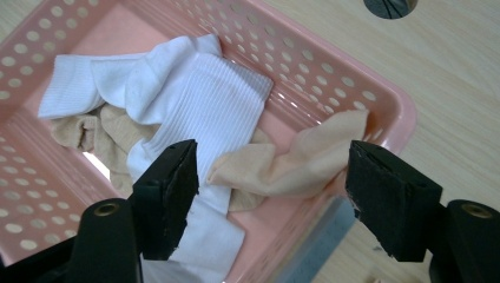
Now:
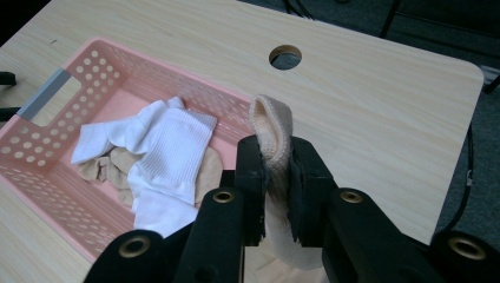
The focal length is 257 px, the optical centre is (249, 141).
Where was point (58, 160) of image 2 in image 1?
[20, 106]
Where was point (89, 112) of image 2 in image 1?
[67, 36]
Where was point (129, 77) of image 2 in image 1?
out of view
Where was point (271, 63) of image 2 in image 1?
[366, 3]
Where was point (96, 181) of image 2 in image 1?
[77, 149]
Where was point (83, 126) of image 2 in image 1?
[58, 58]
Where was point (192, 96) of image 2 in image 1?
[242, 37]
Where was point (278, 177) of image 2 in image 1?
moved
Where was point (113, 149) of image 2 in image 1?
[106, 106]
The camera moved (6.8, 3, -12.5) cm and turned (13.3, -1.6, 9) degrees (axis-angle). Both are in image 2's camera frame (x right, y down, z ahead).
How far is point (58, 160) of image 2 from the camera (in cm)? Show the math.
Same point in image 1: (20, 106)
Lens distortion: small
Without the rotation = (20, 106) rotated by (-13.3, 1.6, -9) degrees = (32, 201)
Parallax in y = 201 - 160 = 41 px
Pixels from centre = 201 - 141 = 60 px
Depth = (focal length × move down - pixels from centre × move ahead) / parallax = (257 × 3 - 60 × (-12.5)) / 41 = (771 - (-750)) / 41 = 1521 / 41 = 37.1 cm
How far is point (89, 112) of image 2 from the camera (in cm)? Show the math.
Same point in image 1: (67, 36)
Lens distortion: small
Without the rotation = (67, 36) rotated by (-13.3, 1.6, -9) degrees = (78, 128)
Parallax in y = 128 - 112 = 16 px
Pixels from centre = 128 - 141 = -13 px
Depth = (focal length × move down - pixels from centre × move ahead) / parallax = (257 × 3 - (-13) × (-12.5)) / 16 = (771 - 162.5) / 16 = 608.5 / 16 = 38.0 cm
